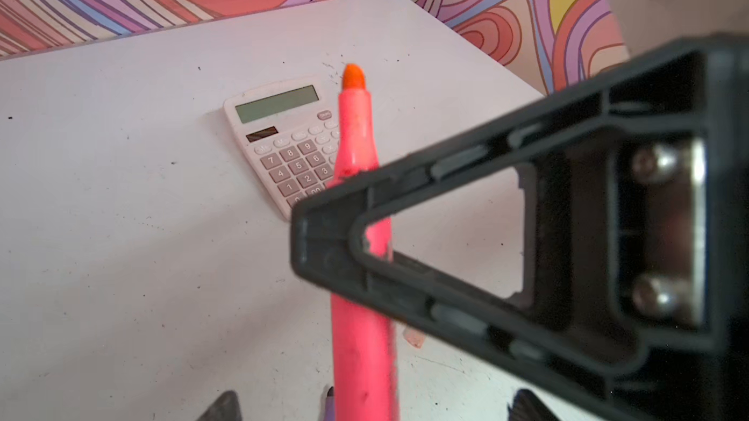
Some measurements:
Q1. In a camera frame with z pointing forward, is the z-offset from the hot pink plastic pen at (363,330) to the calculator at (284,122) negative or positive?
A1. positive

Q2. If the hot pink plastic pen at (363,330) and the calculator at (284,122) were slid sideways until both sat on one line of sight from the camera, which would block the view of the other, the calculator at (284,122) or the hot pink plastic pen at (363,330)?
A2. the hot pink plastic pen

